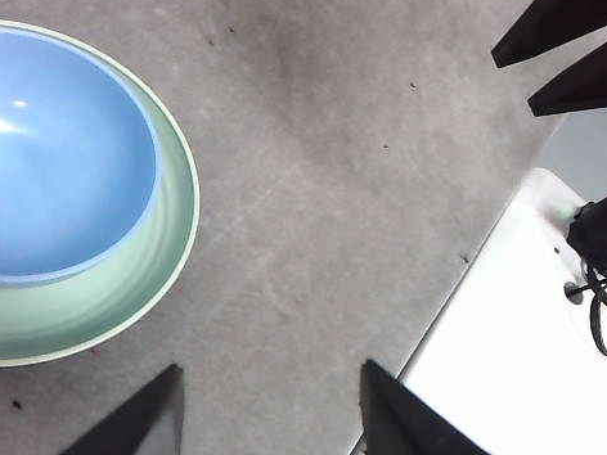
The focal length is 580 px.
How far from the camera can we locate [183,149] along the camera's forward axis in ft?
1.116

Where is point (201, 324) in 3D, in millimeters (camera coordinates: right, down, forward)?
(-59, 57, 336)

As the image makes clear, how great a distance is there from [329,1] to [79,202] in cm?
29.7

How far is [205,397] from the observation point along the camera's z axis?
318mm

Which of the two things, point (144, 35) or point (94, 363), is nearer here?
point (94, 363)

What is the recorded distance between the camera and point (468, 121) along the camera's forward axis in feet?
1.728

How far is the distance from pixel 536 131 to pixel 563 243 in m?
0.119

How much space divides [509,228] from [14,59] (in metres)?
0.379

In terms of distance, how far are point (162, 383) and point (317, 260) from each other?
285 millimetres

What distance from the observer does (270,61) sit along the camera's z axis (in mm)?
446

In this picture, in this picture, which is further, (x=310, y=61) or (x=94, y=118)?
(x=310, y=61)

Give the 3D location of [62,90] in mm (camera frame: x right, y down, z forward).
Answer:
(-133, -76, 319)

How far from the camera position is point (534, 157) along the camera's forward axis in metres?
0.545

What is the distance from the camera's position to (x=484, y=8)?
2.027 ft

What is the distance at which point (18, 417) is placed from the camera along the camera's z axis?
27.4 centimetres

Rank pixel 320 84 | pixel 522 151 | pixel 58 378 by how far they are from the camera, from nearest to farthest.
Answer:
pixel 58 378 → pixel 320 84 → pixel 522 151

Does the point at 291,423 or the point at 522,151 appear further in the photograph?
the point at 522,151

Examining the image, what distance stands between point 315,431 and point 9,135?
23.9 cm

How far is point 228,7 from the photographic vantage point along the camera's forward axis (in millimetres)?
449

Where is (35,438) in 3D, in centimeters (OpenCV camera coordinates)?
(-12.8, 10.1, 27.3)

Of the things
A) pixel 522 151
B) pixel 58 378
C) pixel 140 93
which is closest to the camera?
pixel 58 378

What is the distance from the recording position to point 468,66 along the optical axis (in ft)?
1.843

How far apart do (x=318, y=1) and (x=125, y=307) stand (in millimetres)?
326
